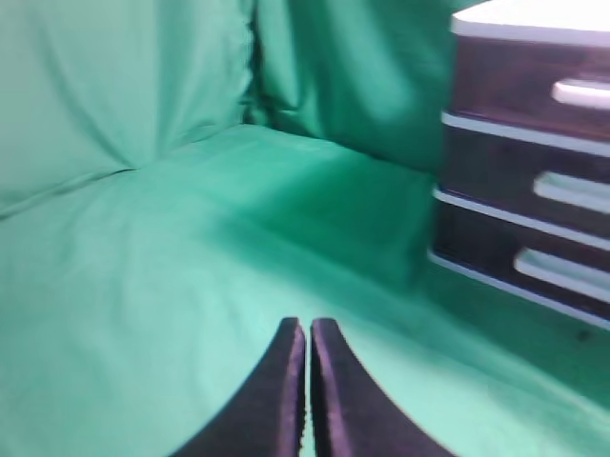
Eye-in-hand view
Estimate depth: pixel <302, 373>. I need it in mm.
approx. 93 millimeters
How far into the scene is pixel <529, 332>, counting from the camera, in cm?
approx. 50 centimeters
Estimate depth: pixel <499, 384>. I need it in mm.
approx. 450 millimeters
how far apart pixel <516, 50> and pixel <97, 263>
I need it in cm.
approx. 56 centimeters
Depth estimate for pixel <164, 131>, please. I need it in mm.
approx. 922 millimeters
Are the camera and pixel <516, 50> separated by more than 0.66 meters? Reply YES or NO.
NO
